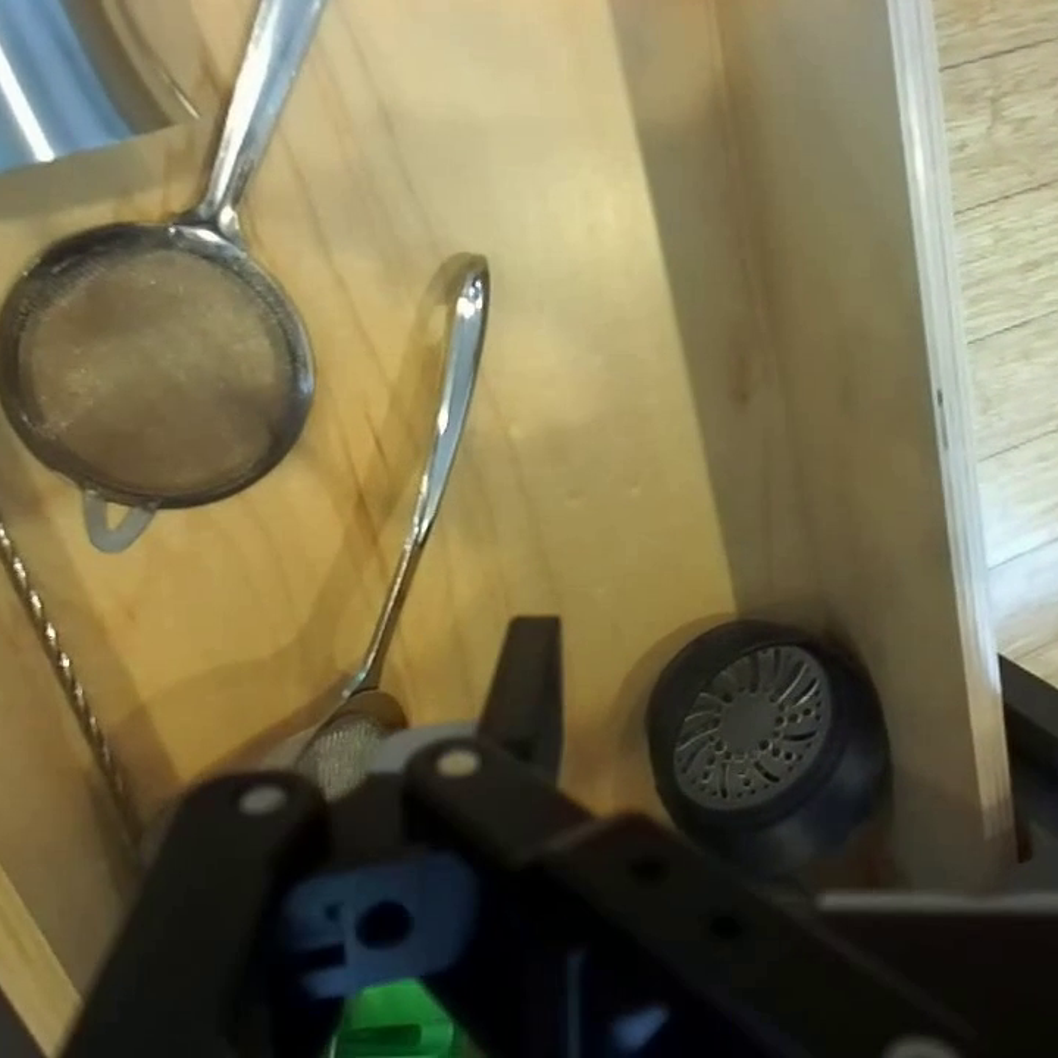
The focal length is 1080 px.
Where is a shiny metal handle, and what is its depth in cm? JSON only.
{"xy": [470, 266], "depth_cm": 31.1}
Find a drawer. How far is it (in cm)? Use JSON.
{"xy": [673, 152], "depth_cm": 32.5}
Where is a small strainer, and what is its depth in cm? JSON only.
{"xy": [150, 350], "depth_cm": 28.6}
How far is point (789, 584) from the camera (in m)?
0.394
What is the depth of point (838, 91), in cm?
27.7
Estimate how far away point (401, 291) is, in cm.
30.8
